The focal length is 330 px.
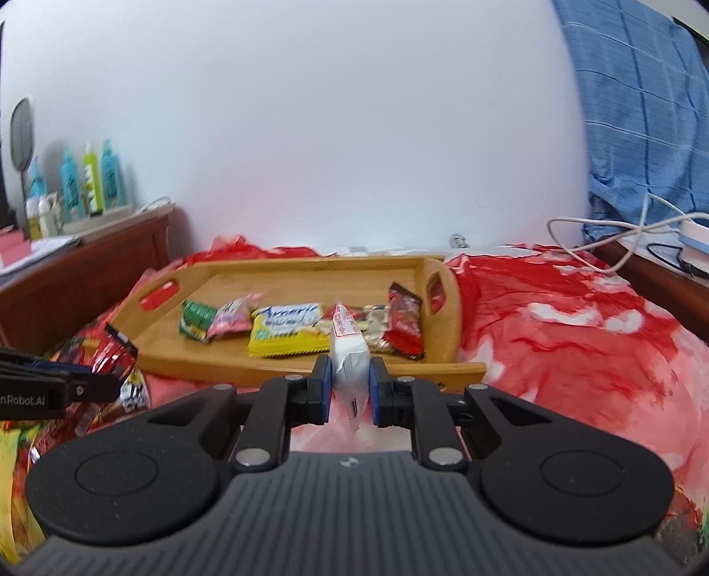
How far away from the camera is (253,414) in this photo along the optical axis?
73 millimetres

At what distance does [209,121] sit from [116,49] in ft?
1.486

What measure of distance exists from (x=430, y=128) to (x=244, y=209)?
17.33 inches

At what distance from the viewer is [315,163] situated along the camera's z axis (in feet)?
2.153

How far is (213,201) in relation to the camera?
2.343ft

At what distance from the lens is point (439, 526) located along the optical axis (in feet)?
0.127

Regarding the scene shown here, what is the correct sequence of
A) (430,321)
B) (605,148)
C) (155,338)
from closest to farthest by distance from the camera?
(430,321) < (155,338) < (605,148)

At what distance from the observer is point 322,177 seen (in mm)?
665

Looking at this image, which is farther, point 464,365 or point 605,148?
point 605,148

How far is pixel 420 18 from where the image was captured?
0.508 m

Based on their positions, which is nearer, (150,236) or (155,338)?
(155,338)

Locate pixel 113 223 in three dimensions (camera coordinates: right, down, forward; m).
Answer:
(-0.455, -0.114, 0.507)

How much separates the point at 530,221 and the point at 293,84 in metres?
0.585

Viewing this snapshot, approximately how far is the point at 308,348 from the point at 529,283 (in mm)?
314

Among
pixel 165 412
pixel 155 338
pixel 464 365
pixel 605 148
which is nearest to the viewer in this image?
pixel 165 412

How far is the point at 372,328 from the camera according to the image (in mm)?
274

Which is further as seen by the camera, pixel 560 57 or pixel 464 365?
pixel 560 57

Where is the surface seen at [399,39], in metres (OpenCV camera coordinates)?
(0.100, -0.494, 0.534)

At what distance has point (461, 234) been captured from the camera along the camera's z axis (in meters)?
0.670

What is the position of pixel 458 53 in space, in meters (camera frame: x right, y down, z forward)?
(0.218, -0.464, 0.528)

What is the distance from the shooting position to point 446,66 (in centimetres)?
54.3

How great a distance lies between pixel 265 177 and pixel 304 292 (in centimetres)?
39.2

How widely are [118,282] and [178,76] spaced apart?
1.661ft
